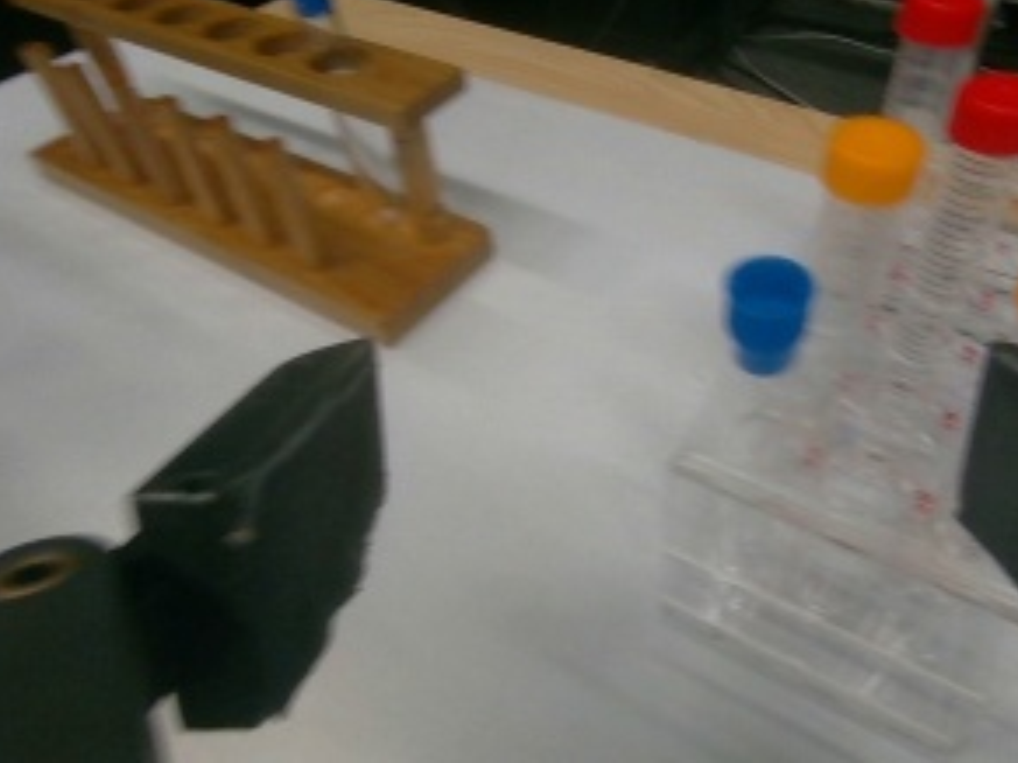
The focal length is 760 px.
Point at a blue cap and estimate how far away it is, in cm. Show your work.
Location: (771, 285)
Endpoints: (771, 257), (771, 372)
Span in the image = 372 - 257 = 115 px
Real span ≈ 2.2 cm
Distance = focal length * real span / span in the image = 760 * 2.2 / 115 = 14.5 cm
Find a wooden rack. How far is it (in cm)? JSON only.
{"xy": [355, 246], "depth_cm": 31.4}
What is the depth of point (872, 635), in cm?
18.8
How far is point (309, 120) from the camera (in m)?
0.420
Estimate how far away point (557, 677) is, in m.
0.205
